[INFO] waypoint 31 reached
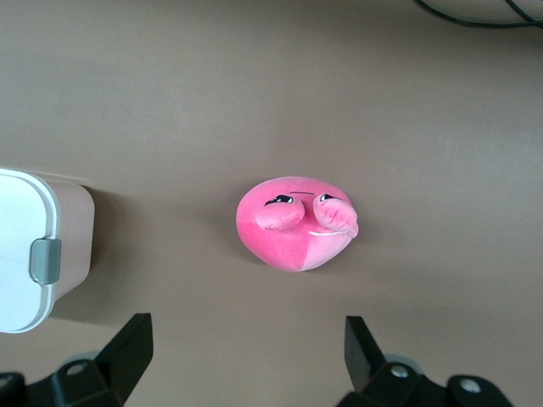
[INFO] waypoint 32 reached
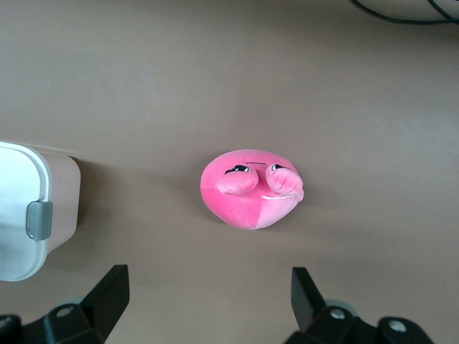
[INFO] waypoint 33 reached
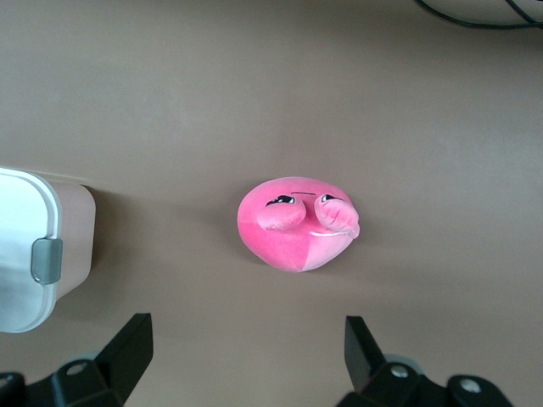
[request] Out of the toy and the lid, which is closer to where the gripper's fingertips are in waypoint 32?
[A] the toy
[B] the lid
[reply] [A]
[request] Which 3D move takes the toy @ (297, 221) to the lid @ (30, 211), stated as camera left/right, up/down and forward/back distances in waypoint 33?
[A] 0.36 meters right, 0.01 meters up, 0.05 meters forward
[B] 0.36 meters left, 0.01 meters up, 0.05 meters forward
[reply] [B]
